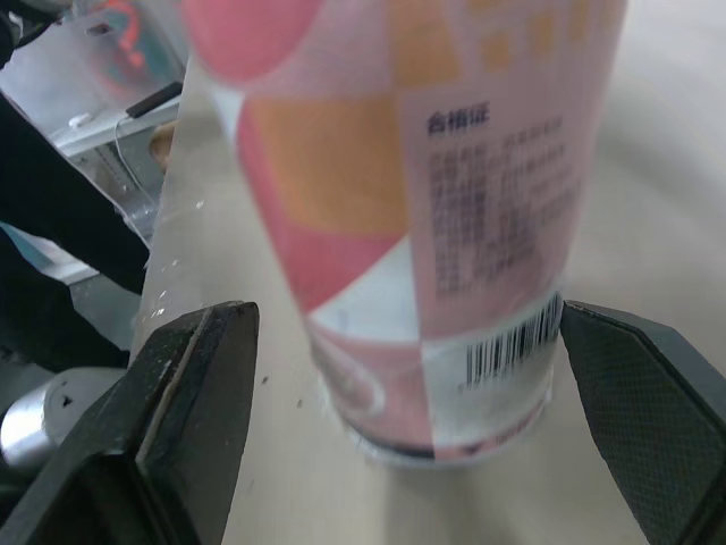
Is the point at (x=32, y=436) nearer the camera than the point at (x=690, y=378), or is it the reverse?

the point at (x=690, y=378)

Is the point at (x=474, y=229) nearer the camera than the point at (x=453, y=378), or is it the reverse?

the point at (x=474, y=229)

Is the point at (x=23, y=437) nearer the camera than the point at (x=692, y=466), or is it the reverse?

the point at (x=692, y=466)

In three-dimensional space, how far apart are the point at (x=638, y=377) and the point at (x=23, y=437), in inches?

15.6 inches

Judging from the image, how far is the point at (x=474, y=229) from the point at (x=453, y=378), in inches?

1.4 inches

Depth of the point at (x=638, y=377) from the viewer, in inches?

2.8 inches

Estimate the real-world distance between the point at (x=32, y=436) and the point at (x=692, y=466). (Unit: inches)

15.6 inches

